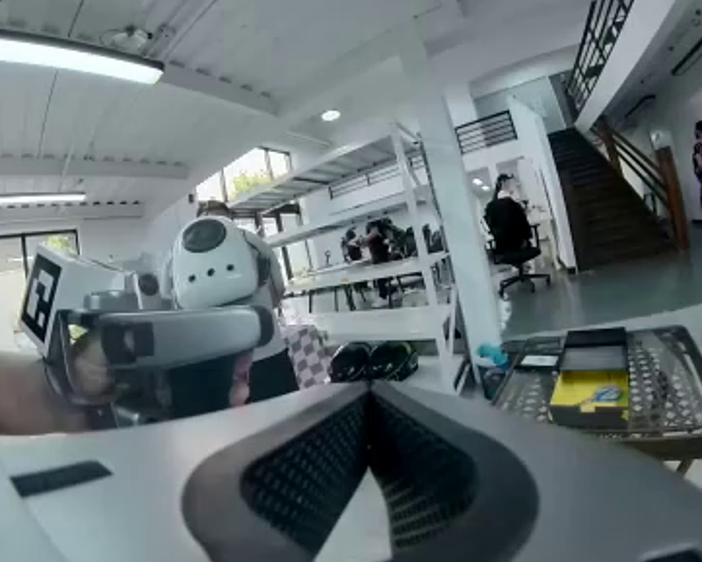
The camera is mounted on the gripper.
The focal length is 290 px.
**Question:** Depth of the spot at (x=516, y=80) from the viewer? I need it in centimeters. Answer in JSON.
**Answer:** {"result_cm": 671}

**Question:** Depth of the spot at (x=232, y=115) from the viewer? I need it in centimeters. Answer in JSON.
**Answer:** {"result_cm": 280}

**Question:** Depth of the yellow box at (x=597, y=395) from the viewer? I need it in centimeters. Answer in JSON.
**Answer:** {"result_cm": 62}

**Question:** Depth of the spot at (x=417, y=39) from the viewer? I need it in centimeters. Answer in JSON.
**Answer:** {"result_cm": 179}

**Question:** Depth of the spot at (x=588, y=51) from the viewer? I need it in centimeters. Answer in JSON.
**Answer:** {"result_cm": 333}

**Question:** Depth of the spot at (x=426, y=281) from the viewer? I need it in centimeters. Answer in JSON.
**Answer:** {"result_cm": 172}

